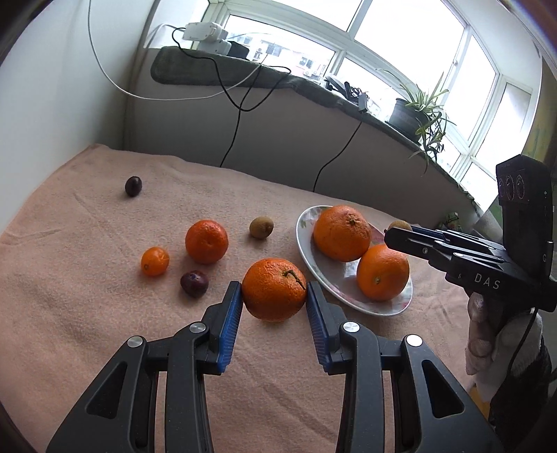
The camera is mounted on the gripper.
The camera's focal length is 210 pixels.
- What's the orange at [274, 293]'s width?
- It measures about 3.3 cm.
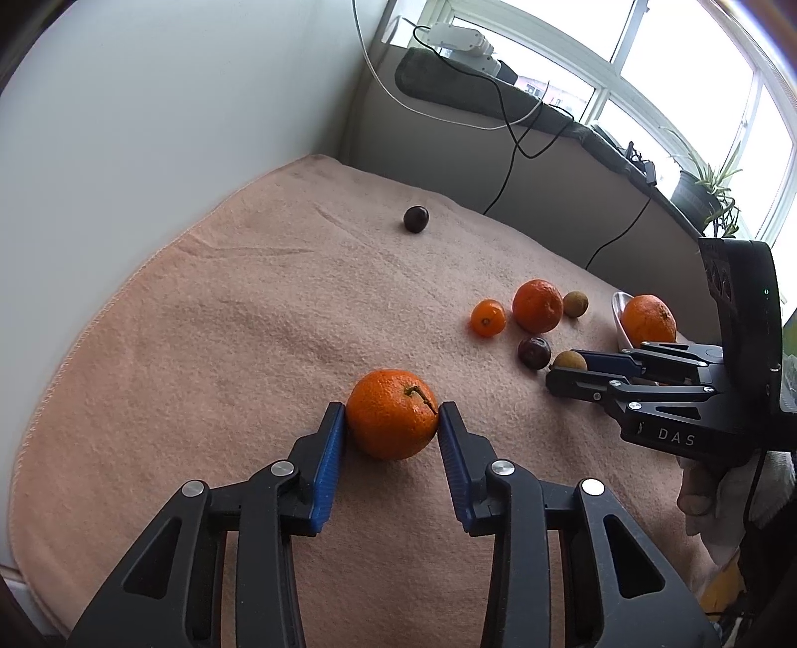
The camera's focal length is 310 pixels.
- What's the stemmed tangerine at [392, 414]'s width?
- It measures about 3.4 cm.
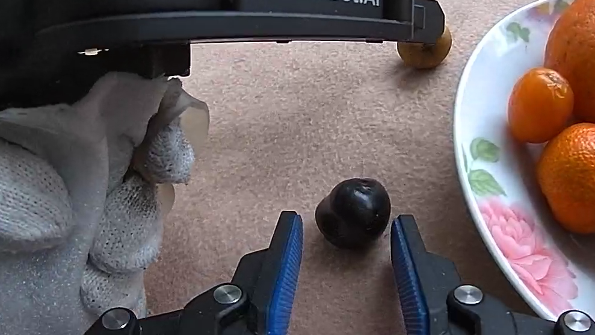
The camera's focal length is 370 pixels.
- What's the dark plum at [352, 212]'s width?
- It measures about 2.8 cm.
